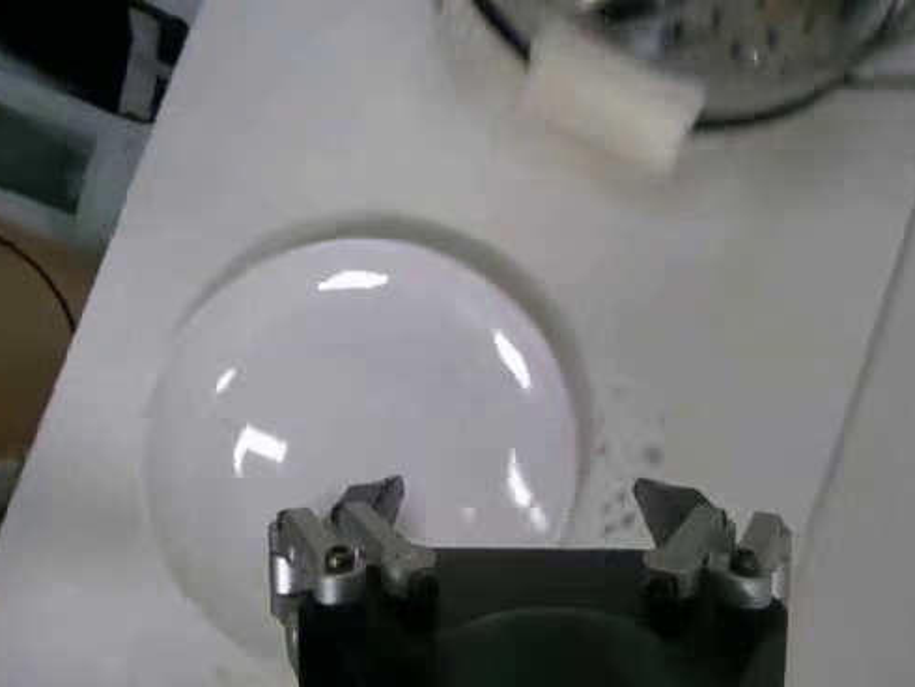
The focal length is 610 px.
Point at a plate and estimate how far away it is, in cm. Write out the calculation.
Location: (363, 368)
Edge pixels: (146, 506), (549, 345)
Size in pixels = √((549 - 146)² + (506 - 345)²) = 434 px
Actual size ≈ 30.9 cm
Distance = focal length × actual size / size in pixels = 610 × 30.9 / 434 = 43.4 cm
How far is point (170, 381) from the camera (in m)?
0.43
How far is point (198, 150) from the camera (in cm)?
45.4
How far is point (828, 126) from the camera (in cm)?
50.6
